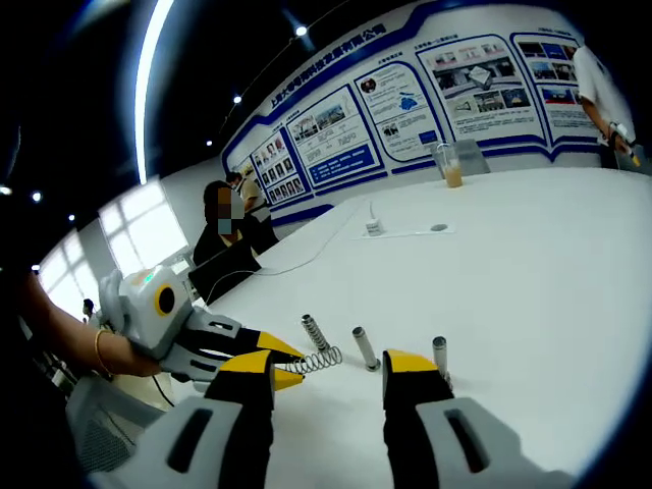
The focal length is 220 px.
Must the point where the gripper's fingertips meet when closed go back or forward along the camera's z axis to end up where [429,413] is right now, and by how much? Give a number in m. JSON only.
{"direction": "back", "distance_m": 0.080}

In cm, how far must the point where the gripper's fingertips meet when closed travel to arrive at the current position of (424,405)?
8.1

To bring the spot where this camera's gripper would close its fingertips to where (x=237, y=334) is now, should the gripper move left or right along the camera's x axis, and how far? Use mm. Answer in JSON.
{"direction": "left", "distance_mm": 94}

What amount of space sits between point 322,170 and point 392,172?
3.337 feet

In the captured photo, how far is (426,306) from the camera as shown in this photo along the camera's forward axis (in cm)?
25.7

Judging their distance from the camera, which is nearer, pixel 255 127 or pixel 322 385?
pixel 322 385

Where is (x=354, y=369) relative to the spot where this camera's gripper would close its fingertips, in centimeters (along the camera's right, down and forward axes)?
(2.3, 7.0, 8.8)

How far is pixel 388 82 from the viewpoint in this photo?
1.592 meters

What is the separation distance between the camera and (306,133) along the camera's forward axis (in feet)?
8.451

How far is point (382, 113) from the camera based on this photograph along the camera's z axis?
1.858 meters

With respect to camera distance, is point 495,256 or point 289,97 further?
point 289,97

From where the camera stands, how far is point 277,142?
2963 millimetres

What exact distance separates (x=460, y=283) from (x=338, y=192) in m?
2.711

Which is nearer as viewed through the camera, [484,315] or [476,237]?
[484,315]

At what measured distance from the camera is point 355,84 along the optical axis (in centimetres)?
179.9

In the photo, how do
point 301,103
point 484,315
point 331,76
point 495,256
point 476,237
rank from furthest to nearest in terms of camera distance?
point 301,103
point 331,76
point 476,237
point 495,256
point 484,315

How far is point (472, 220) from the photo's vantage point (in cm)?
41.2

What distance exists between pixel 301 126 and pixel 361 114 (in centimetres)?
94.3

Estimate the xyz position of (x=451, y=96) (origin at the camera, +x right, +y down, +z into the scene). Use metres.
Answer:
(1.111, -1.416, 1.325)

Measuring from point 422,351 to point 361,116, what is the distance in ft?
7.984

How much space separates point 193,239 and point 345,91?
414.3cm

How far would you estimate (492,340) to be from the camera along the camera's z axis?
0.524ft

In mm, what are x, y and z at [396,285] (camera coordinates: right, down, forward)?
(107, 54, 328)

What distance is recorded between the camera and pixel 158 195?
3418 millimetres

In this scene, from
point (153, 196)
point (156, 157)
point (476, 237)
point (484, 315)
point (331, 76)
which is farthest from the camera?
point (153, 196)

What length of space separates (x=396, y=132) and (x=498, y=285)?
85.16 inches

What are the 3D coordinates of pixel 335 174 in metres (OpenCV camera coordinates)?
(0.080, -1.017, 2.700)
